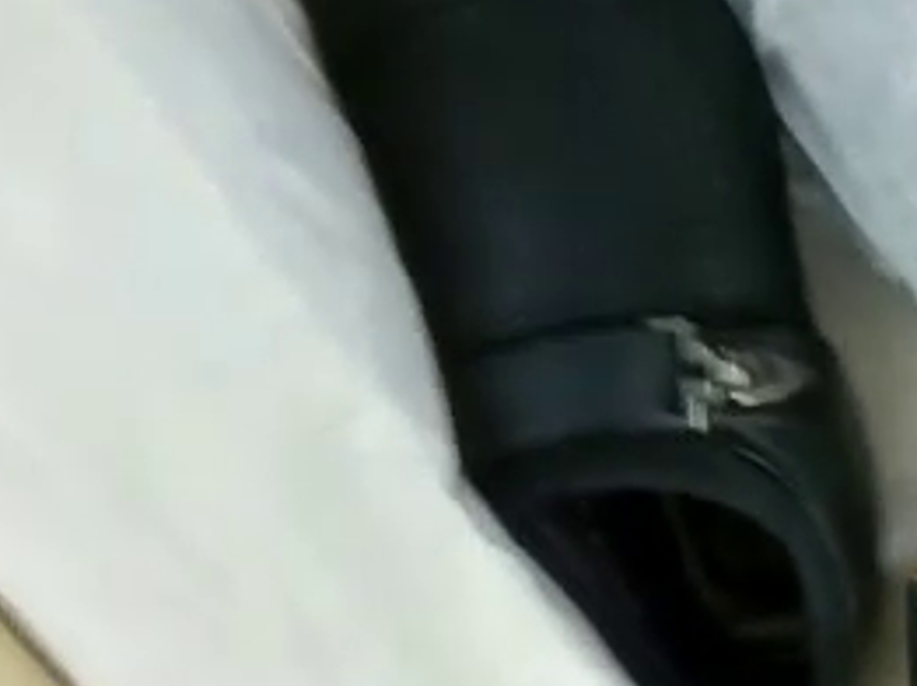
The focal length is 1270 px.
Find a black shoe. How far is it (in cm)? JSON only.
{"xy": [544, 78], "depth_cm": 27.2}
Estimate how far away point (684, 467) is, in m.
0.269
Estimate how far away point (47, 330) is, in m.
0.298
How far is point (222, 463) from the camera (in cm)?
29.4
